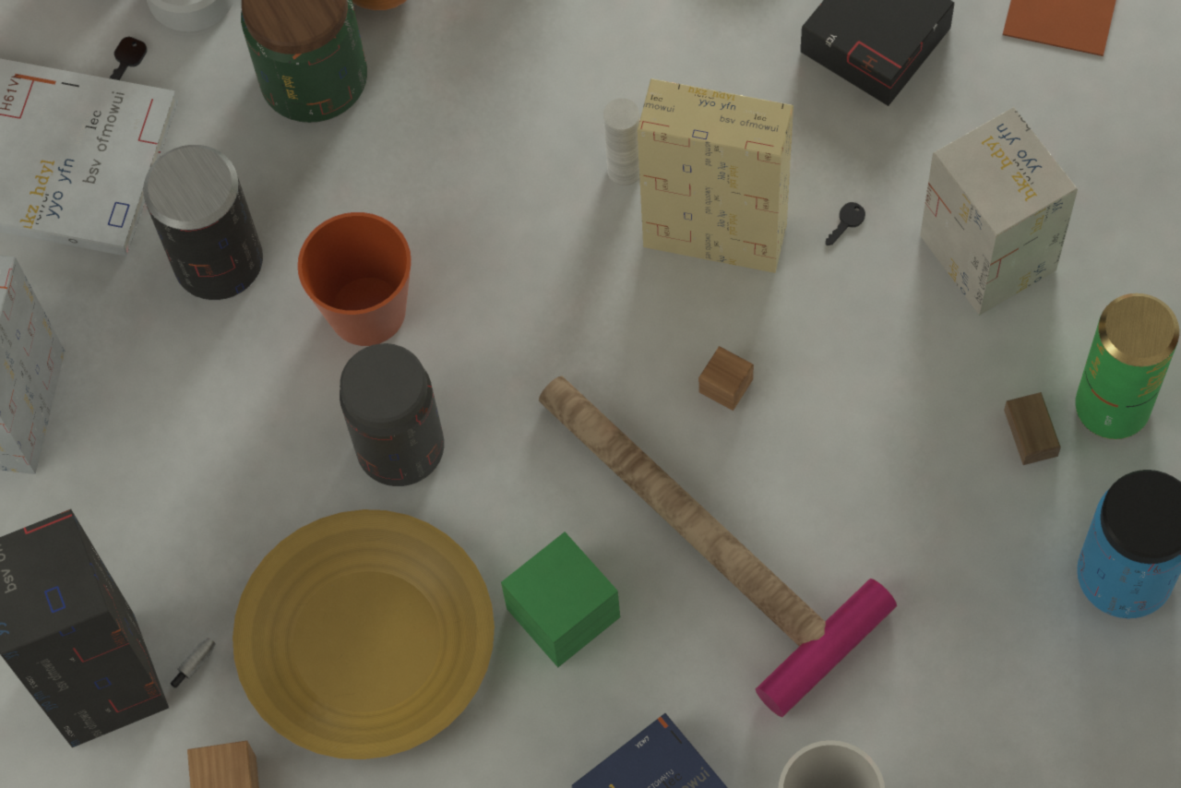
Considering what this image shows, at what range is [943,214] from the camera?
1.911 metres

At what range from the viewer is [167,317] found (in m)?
1.979

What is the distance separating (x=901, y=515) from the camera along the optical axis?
1.896 meters

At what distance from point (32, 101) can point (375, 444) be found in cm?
41.8

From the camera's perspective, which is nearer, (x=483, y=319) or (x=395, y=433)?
(x=395, y=433)

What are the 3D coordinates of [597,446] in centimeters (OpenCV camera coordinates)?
(0.5, 3.6, 190.3)

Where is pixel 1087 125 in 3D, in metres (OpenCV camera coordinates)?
(0.366, -0.198, 2.011)

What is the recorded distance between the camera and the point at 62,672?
1.729 m

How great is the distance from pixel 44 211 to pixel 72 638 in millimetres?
431

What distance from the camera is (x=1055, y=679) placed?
6.051 ft

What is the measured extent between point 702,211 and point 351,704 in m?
0.419

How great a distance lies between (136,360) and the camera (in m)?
1.967

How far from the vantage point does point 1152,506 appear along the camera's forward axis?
5.785ft

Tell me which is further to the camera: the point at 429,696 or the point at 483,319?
the point at 483,319

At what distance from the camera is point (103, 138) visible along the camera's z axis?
6.640ft

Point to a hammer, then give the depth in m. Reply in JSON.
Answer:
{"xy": [730, 556], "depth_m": 1.862}

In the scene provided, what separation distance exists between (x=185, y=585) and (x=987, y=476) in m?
0.563

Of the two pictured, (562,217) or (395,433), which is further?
(562,217)
